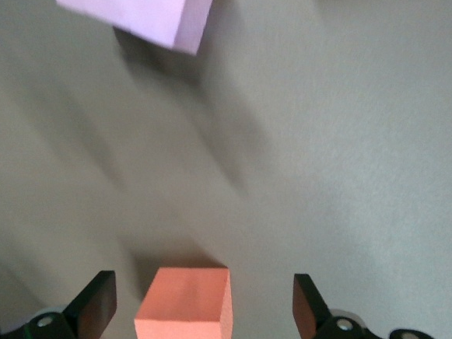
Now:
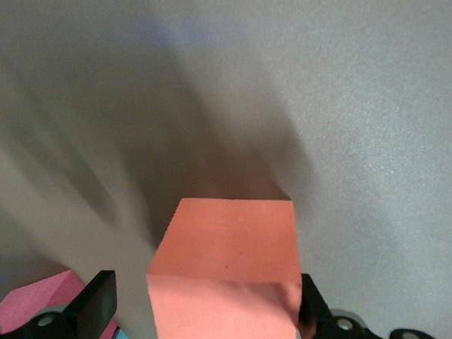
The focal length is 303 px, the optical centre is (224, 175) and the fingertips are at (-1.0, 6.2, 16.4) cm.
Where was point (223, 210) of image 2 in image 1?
[184, 276]
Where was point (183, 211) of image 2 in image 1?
[159, 277]
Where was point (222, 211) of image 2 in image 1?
[183, 277]
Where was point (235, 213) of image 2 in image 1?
[191, 278]
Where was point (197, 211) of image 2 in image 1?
[168, 277]
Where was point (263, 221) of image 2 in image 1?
[207, 283]
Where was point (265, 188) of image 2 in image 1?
[211, 262]
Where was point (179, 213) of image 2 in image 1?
[156, 278]
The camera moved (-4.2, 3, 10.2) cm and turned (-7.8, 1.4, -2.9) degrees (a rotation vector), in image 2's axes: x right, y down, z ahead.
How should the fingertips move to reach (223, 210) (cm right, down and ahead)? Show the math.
In image 1: (184, 276)
Lens distortion: small
Corrected for the turn = (184, 276) rotated by (7.8, -1.4, 2.9) degrees = (174, 230)
Disparity in x = 174 - 223 = -49 px
Pixels from centre = 174 - 224 = -50 px
Depth = (focal length · move right - pixels from centre · move ahead) / disparity = (303 · (-4.2) - (-50) · 10.2) / (-49) = (-1272.6 - (-510)) / (-49) = -762.6 / (-49) = 15.6 cm
Right of the camera = (x - centre x) · depth / focal length = (223 - 224) · 15.6 / 303 = -0.1 cm
Down from the camera = (y - centre y) · depth / focal length = (210 - 175) · 15.6 / 303 = 1.8 cm
Offset = (right, down, depth) - fingertips = (-0.1, 1.8, 15.6) - (-1.0, 6.2, 16.4) = (0.9, -4.4, -0.8) cm
Between the fingers? no
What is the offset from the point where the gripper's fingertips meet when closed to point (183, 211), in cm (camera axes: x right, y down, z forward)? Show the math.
In image 1: (159, 277)
Lens distortion: small
Corrected for the turn = (159, 277) rotated by (7.8, -1.4, 2.9) degrees = (150, 230)
Disparity in x = 150 - 183 = -33 px
Pixels from centre = 150 - 224 = -74 px
Depth = (focal length · move right - pixels from centre · move ahead) / disparity = (303 · (-4.2) - (-74) · 10.2) / (-33) = (-1272.6 - (-754.8)) / (-33) = -517.8 / (-33) = 15.7 cm
Right of the camera = (x - centre x) · depth / focal length = (183 - 224) · 15.7 / 303 = -2.1 cm
Down from the camera = (y - centre y) · depth / focal length = (211 - 175) · 15.7 / 303 = 1.9 cm
Offset = (right, down, depth) - fingertips = (-2.1, 1.9, 15.7) - (-1.0, 6.2, 16.4) = (-1.1, -4.3, -0.7) cm
Between the fingers? no
